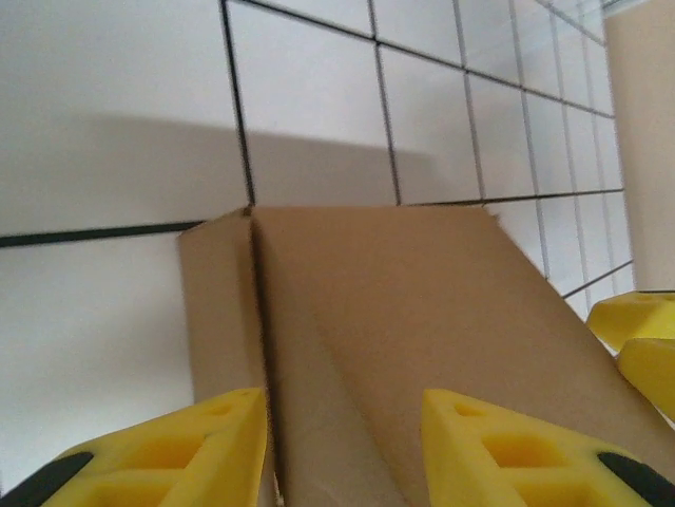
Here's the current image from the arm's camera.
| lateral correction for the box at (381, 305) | Right |
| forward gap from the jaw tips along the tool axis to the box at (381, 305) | 1.6 in |
